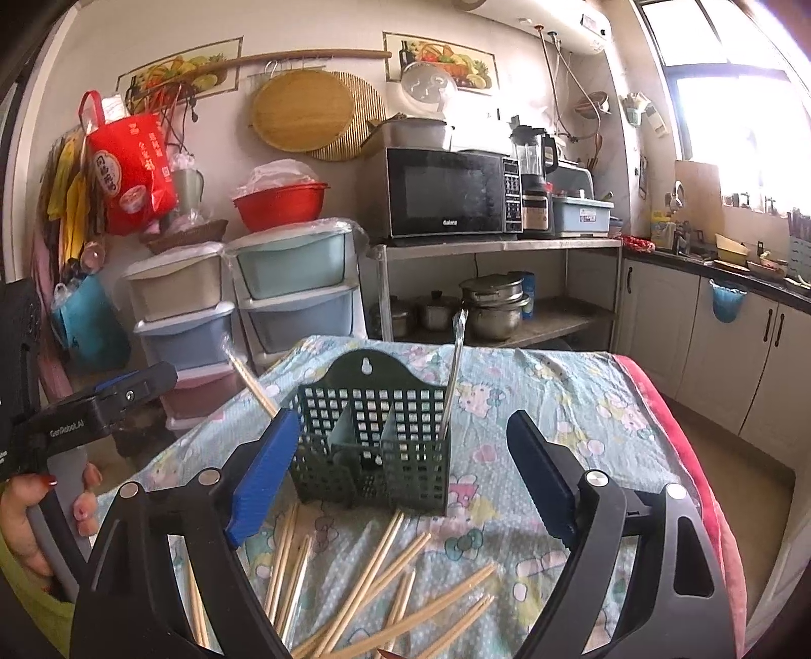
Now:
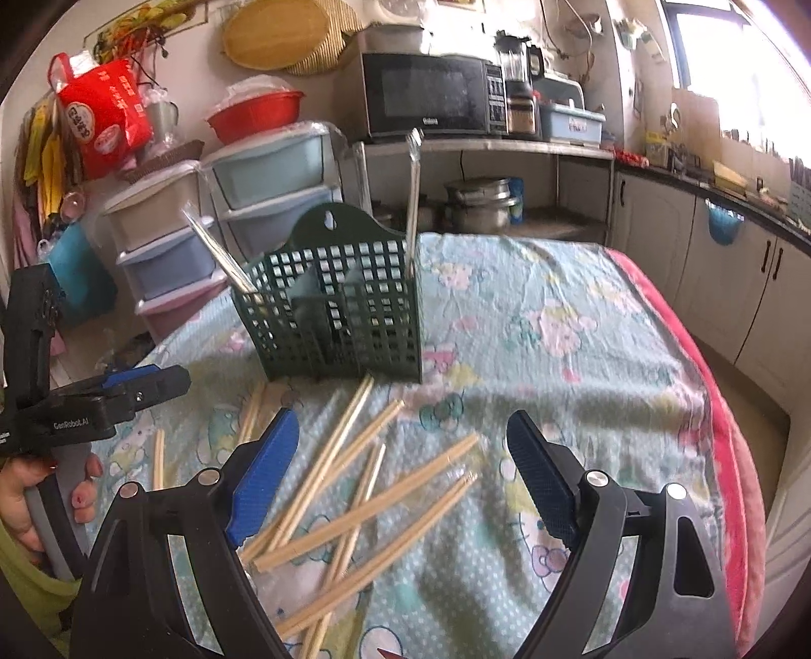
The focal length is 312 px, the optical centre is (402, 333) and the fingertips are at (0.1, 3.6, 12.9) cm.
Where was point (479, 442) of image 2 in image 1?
[496, 571]
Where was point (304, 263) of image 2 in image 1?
[339, 401]
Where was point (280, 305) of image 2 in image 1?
[317, 445]
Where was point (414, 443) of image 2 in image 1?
[440, 571]
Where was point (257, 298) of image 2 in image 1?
[297, 438]
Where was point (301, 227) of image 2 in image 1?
[337, 368]
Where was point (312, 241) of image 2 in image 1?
[348, 382]
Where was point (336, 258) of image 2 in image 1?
[371, 400]
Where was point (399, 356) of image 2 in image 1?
[427, 494]
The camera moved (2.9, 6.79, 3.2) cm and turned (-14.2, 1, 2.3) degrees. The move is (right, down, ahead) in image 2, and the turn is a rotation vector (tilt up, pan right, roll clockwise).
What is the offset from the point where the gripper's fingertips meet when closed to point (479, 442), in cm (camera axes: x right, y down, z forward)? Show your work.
In image 1: (496, 571)
Lens distortion: too large to triangulate
Depth ≈ 23.1 cm
Right of the camera ≈ 6.1 cm
Down from the camera ≈ 8.7 cm
From the fingertips = (right, down, depth) - fingertips = (6.1, 8.7, 23.1) - (0.1, 3.6, 12.9) = (6.0, 5.1, 10.2) cm
Would the fingertips close on that exact spot? no
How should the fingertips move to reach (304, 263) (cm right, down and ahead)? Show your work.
In image 1: (339, 401)
Lens distortion: too large to triangulate
Depth ≈ 31.8 cm
Right of the camera ≈ -10.5 cm
Down from the camera ≈ -7.5 cm
From the fingertips = (right, down, depth) - fingertips = (-10.5, -7.5, 31.8) - (0.1, 3.6, 12.9) = (-10.6, -11.1, 18.9) cm
Would the fingertips close on that exact spot? no
